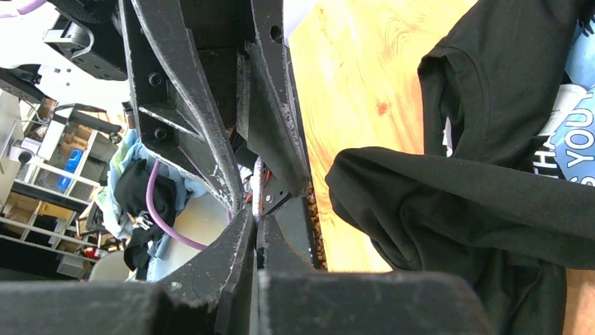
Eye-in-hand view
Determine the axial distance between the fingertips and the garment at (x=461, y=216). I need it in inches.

1.5 inches.

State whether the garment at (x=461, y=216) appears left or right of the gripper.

Right.

